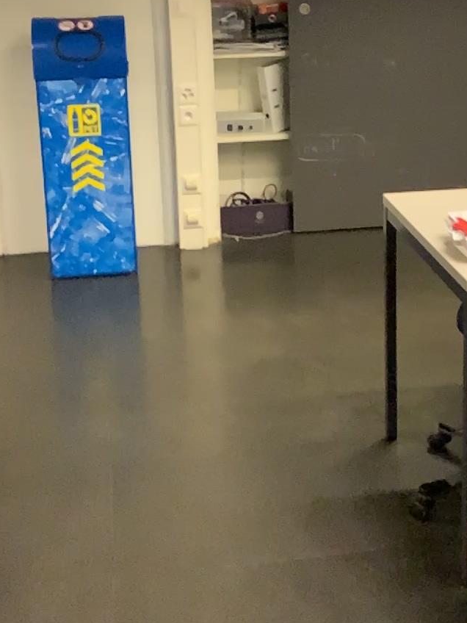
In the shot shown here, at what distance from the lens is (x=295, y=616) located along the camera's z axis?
2.64 m

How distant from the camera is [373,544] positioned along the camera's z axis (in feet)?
9.57

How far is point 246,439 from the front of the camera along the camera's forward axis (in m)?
3.49

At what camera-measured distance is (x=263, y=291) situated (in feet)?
15.9

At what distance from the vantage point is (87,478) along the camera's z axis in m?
3.31

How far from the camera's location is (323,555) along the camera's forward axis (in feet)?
9.44

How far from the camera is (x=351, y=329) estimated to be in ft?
14.3

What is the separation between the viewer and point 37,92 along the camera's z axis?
4786mm

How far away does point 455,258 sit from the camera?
2.60 metres
